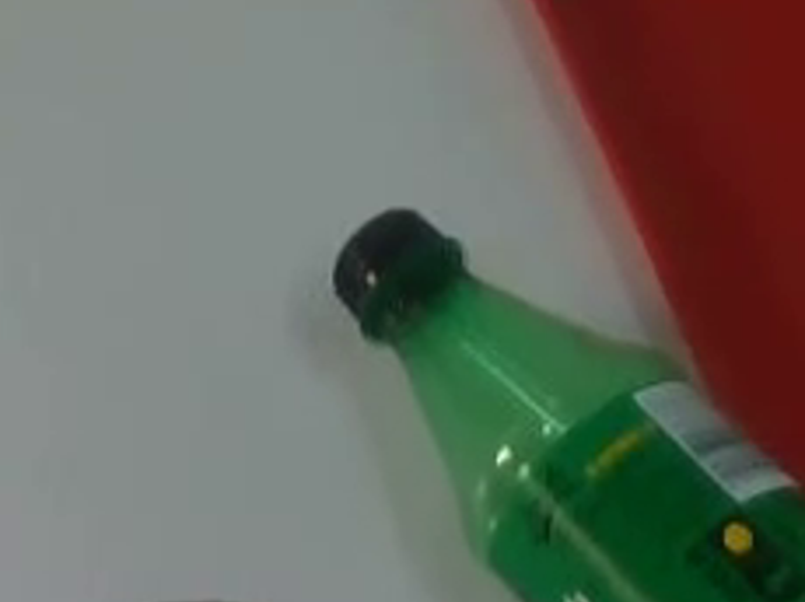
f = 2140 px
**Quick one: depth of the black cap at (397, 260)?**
19.6 inches

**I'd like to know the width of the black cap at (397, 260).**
1.1 inches

